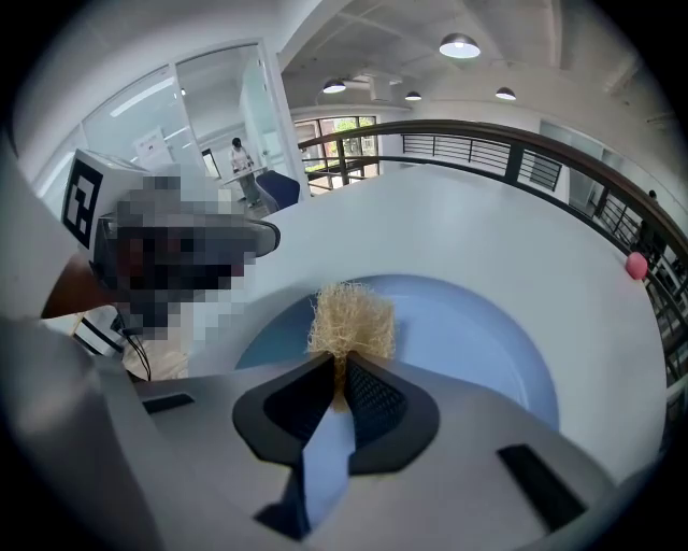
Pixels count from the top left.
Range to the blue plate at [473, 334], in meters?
0.117
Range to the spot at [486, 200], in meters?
0.344
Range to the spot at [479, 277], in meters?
0.179
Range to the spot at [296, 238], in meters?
0.308
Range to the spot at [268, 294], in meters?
0.212
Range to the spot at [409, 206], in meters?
0.347
